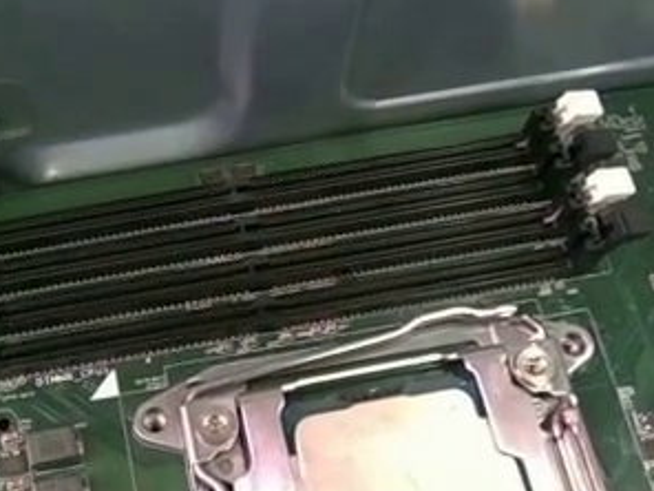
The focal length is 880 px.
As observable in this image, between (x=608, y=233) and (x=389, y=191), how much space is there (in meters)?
0.049

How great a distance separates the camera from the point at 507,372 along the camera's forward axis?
7.57 inches

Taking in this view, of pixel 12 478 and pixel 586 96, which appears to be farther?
pixel 586 96

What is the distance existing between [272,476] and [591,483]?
0.065m

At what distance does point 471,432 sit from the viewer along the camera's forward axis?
0.600ft

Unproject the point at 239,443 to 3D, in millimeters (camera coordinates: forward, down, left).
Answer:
(179, 41, 18)

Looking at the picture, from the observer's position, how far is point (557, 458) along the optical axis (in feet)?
0.607

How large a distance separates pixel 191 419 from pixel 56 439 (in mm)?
28

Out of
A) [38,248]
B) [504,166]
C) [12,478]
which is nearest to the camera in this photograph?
[12,478]

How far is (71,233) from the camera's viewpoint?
0.196 meters

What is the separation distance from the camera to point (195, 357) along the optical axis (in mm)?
191

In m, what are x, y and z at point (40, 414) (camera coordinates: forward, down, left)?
(0.180, 0.036, 0.061)

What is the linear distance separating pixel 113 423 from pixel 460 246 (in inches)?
3.45

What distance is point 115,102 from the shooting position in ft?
0.636

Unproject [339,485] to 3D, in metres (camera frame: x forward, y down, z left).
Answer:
(0.174, 0.048, -0.003)

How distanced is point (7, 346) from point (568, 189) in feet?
0.423

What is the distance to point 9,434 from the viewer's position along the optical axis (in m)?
0.177

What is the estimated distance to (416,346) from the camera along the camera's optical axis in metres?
0.195

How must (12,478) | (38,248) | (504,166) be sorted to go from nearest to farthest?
1. (12,478)
2. (38,248)
3. (504,166)

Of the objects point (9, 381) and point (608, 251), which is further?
point (608, 251)

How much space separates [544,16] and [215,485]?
12.4cm

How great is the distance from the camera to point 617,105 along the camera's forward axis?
236 millimetres

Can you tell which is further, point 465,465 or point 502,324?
point 502,324
